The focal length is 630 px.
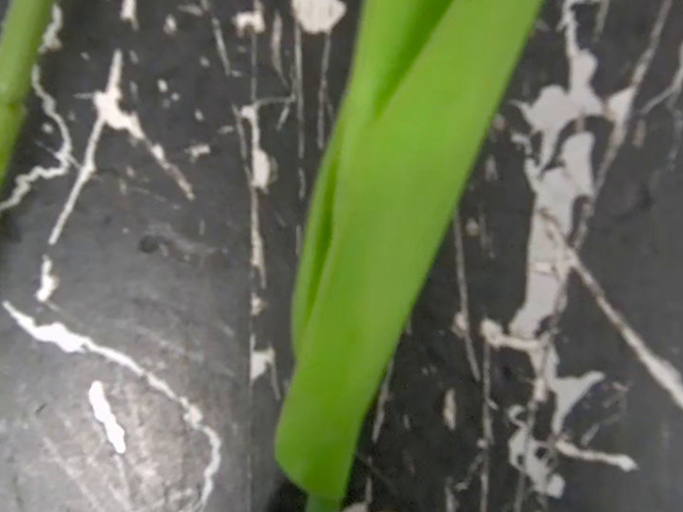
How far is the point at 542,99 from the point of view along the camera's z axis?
77 millimetres

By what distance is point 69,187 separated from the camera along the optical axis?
3.22 inches

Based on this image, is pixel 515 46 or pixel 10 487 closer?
pixel 515 46

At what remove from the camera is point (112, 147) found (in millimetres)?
81

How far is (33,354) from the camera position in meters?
0.087

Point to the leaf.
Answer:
(446,80)

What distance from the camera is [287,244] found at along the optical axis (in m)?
0.082

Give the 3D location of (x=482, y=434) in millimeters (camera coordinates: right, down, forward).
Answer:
(19, 22, 86)

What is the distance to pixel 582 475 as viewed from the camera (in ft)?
0.286

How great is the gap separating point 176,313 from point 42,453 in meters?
0.027

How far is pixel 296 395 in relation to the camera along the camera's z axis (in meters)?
0.081

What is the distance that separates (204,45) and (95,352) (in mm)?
41

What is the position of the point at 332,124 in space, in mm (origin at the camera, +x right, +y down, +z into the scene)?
(-1, -16, 79)

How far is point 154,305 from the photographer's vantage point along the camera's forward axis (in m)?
0.085

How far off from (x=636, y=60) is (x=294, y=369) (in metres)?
0.057
